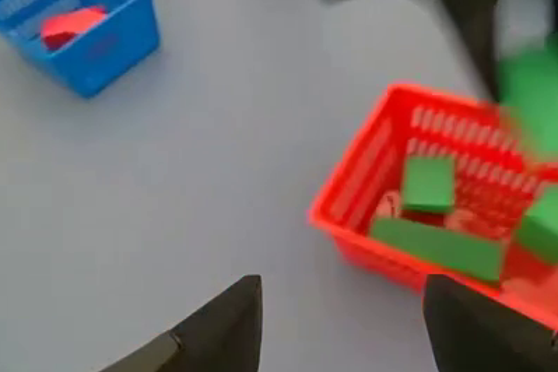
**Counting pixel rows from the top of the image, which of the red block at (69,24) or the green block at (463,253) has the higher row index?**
the green block

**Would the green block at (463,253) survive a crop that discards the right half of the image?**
no

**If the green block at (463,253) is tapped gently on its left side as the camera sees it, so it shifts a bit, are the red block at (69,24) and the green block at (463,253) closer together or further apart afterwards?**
further apart

